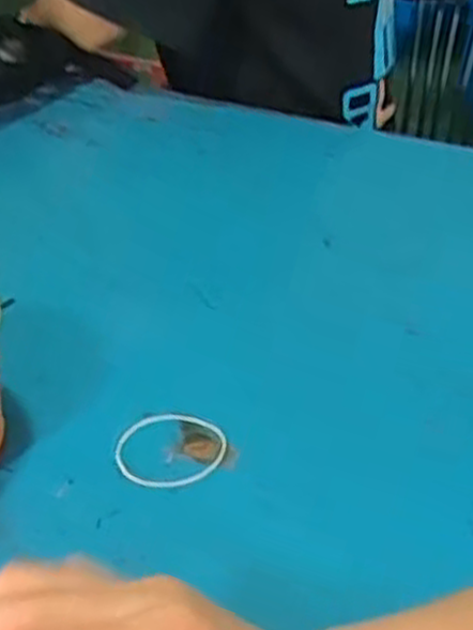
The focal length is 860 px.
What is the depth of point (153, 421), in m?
0.478
